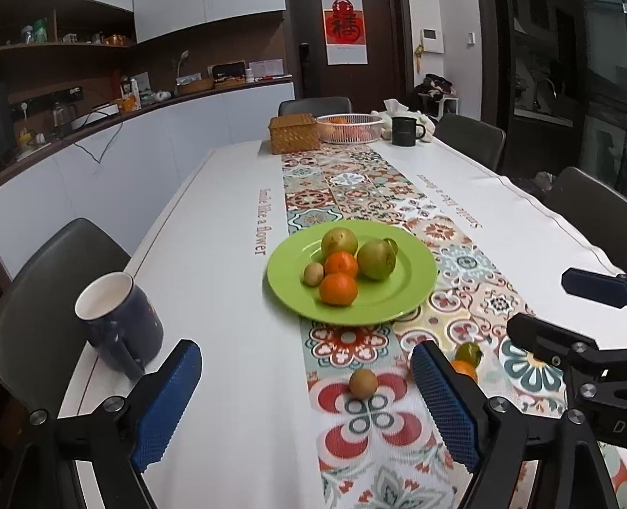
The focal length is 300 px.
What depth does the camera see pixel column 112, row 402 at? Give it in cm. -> 6.6 centimetres
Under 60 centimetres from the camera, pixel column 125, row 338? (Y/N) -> Y
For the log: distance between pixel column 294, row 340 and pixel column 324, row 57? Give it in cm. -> 240.5 centimetres
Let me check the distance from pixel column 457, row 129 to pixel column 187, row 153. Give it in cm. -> 170.6 centimetres
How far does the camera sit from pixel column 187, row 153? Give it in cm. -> 187.9 centimetres
